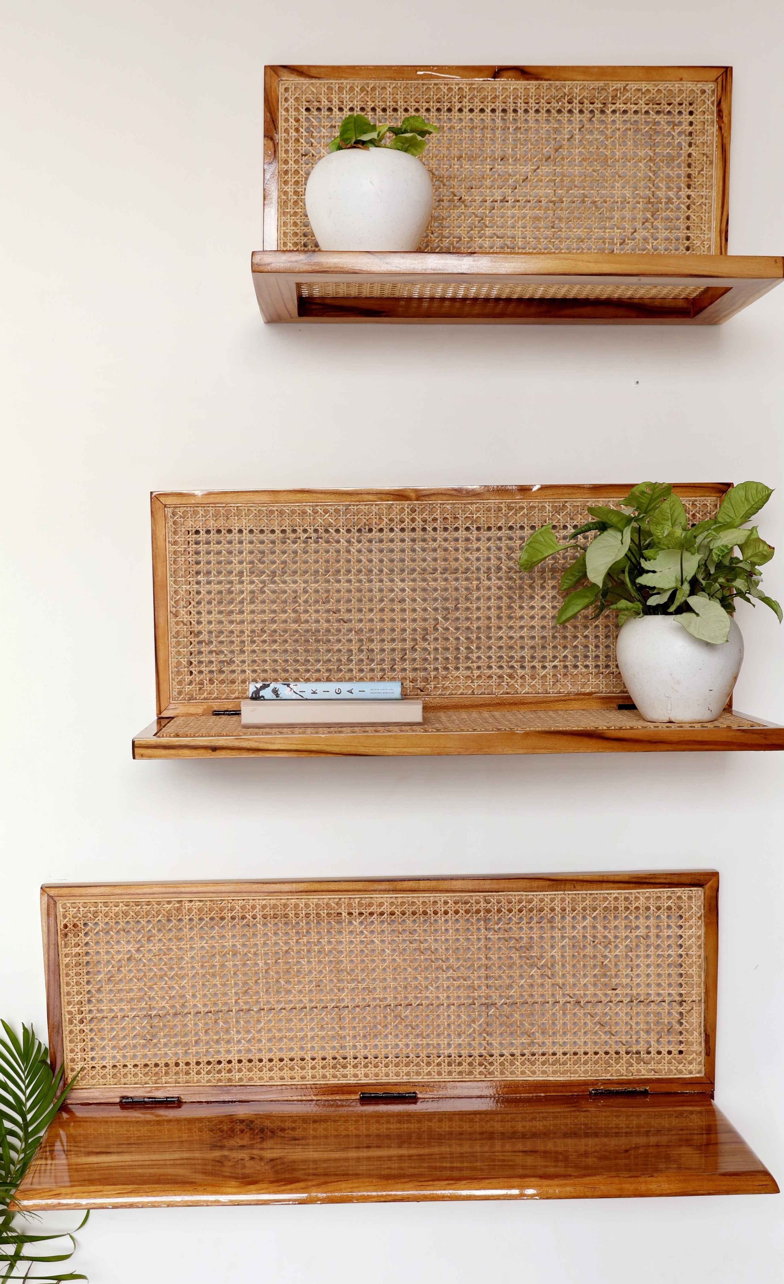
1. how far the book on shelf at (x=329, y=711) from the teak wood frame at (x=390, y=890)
around 0.28 meters
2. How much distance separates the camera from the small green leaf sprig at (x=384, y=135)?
around 1.49 meters
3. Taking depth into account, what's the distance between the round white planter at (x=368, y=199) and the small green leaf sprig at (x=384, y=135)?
around 0.11 meters
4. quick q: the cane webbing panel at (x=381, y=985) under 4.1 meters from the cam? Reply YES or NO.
YES
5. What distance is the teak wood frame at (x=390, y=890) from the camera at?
around 1.64 meters
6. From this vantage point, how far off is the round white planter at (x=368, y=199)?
around 1.44 meters
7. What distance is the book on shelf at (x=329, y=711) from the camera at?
around 1.51 meters
